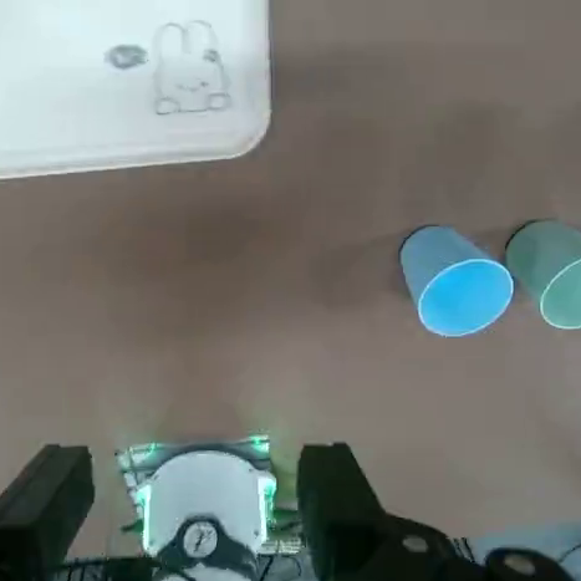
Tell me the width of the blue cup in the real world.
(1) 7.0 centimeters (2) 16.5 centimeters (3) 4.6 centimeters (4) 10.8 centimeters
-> (1) 7.0 centimeters
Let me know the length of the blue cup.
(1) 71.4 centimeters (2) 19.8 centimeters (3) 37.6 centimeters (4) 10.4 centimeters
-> (4) 10.4 centimeters
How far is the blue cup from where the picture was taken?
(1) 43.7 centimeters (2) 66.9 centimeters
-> (1) 43.7 centimeters
